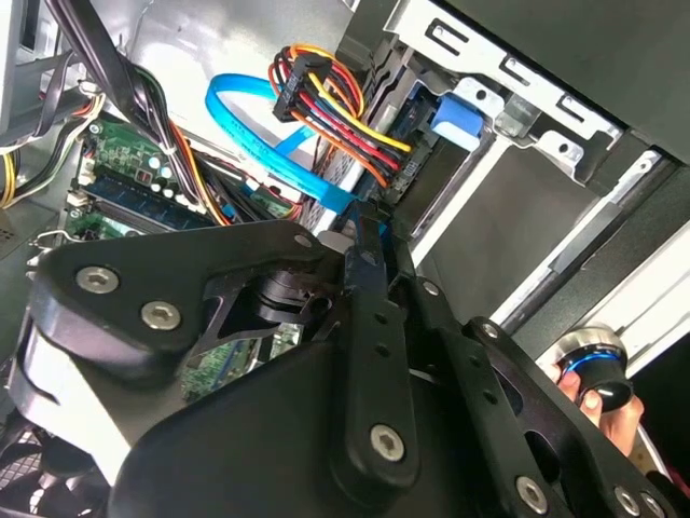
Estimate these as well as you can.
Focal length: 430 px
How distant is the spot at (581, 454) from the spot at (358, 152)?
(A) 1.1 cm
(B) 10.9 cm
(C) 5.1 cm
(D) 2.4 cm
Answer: (B)
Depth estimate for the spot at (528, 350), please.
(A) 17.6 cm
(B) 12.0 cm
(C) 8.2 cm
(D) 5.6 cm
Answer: (A)
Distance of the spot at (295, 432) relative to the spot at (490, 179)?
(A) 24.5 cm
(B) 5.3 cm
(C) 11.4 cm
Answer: (A)
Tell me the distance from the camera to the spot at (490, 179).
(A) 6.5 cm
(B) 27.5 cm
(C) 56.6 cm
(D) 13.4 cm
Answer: (B)
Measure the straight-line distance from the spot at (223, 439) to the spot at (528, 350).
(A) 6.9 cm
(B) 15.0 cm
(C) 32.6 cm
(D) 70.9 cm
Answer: (B)
